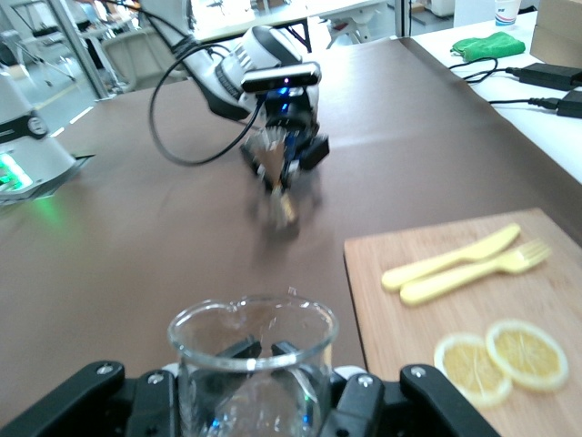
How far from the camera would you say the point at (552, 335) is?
29.5 cm.
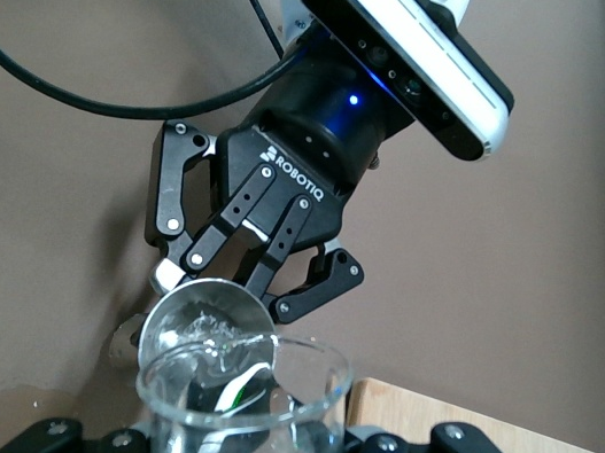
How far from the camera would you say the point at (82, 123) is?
29.6 cm.
